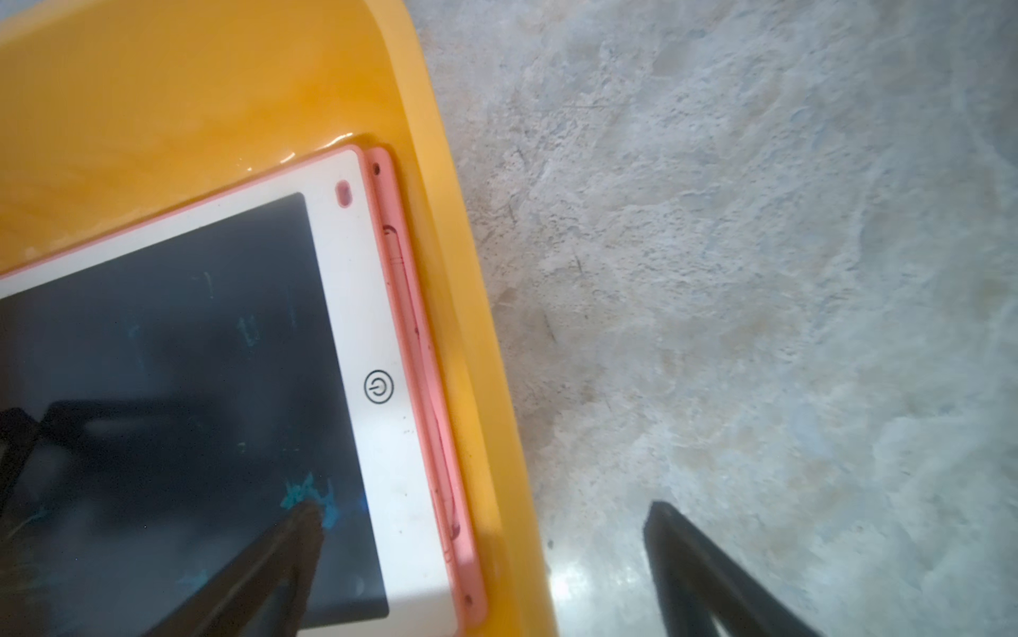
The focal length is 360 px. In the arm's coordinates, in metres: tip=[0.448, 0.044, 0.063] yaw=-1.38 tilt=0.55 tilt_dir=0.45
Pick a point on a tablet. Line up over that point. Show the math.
Tablet: at (217, 326)
Where the gripper would land: (512, 456)
Offset right in the image ≈ -0.114 m
Offset up in the image ≈ 0.051 m
Image right, in the arm's axes = (cos(yaw), sin(yaw)) = (cos(-1.38), sin(-1.38)) = (0.190, -0.982)
Image up, in the arm's axes = (-sin(yaw), cos(yaw)) = (0.982, 0.190)
Move = offset right × image right + offset up × image up = -0.114 × (0.190, -0.982) + 0.051 × (0.982, 0.190) = (0.028, 0.122) m
Target = tip + move = (0.448, 0.044) + (0.028, 0.122) = (0.476, 0.166) m
Distance to move = √(0.028² + 0.122²) = 0.125 m
Already lined up (within 0.02 m)? 0.125 ≥ 0.02, so no
